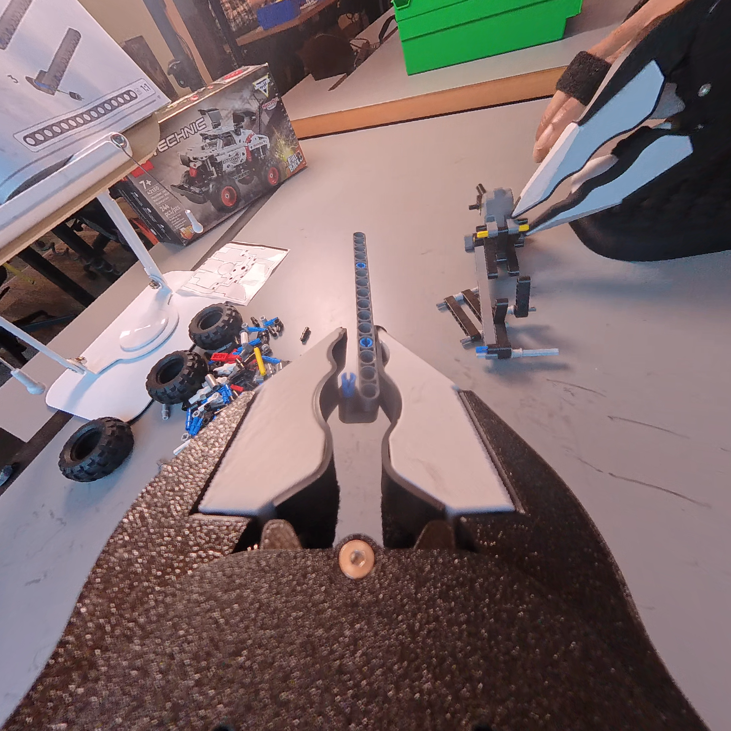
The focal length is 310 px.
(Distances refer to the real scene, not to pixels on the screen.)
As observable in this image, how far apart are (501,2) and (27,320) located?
261.3 centimetres

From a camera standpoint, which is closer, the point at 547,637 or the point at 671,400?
the point at 547,637

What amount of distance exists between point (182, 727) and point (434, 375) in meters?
0.091

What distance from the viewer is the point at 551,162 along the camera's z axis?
0.714 feet

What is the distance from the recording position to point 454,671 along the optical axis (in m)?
0.041

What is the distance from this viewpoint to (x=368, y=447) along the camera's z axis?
224mm

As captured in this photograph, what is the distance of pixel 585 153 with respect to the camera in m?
0.209

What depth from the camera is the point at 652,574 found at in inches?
5.85

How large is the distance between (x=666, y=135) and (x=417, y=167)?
315 mm

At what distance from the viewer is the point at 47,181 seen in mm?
235

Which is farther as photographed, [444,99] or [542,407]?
[444,99]

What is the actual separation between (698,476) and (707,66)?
22.9cm

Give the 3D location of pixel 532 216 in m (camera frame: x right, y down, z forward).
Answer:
(0.174, -0.155, 0.320)

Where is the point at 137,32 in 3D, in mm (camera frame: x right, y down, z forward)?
(-1927, -2816, 2594)

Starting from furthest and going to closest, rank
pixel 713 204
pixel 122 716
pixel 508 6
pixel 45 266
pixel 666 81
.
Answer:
pixel 45 266, pixel 508 6, pixel 713 204, pixel 666 81, pixel 122 716

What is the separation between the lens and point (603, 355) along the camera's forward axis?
21.8 centimetres

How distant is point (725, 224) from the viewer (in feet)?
0.762

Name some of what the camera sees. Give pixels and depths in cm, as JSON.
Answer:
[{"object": "kit box", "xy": [221, 158], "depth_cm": 47.0}, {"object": "sticker sheet", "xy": [237, 273], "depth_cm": 40.2}, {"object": "grey table", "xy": [593, 435], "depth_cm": 19.0}, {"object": "green bin", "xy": [482, 35], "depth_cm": 52.4}, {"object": "long dark beam", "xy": [366, 316], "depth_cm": 13.9}, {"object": "instruction sheet", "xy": [71, 71], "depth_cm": 25.9}]
